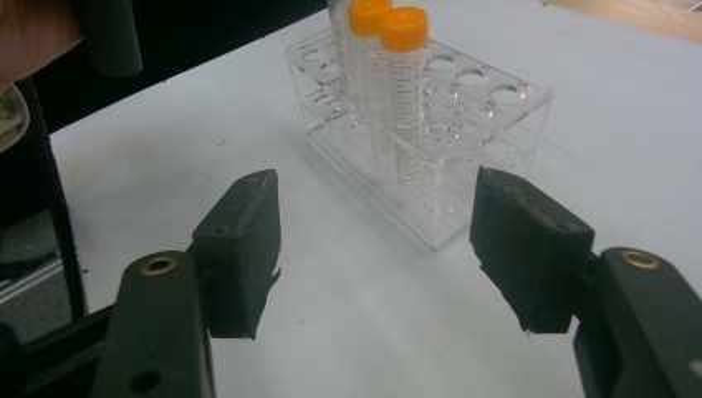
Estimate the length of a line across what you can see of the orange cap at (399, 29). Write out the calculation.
Physical size ≈ 1.9 cm
Opposite edges: (381, 29), (427, 29)
Apparent size = 427 - 381 = 46 px
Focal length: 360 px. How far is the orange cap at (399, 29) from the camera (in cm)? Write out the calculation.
Distance from the camera = focal length × physical size / apparent size = 360 × 1.9 / 46 = 14.9 cm
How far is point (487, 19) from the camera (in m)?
0.379
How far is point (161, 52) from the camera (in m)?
0.646
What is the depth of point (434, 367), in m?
0.175
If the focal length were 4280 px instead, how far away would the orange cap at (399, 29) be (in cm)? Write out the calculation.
Distance from the camera = focal length × physical size / apparent size = 4280 × 1.9 / 46 = 176.8 cm
